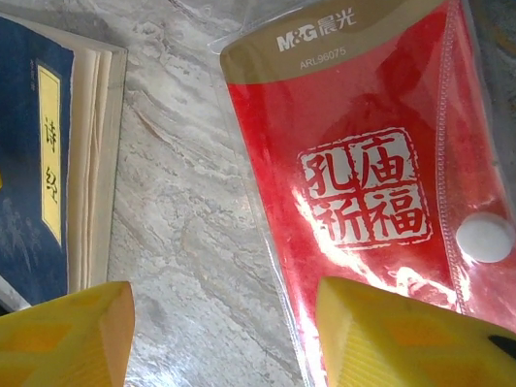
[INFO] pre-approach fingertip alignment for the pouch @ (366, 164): 4.4cm right, 1.9cm up
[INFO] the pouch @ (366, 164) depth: 11.7cm
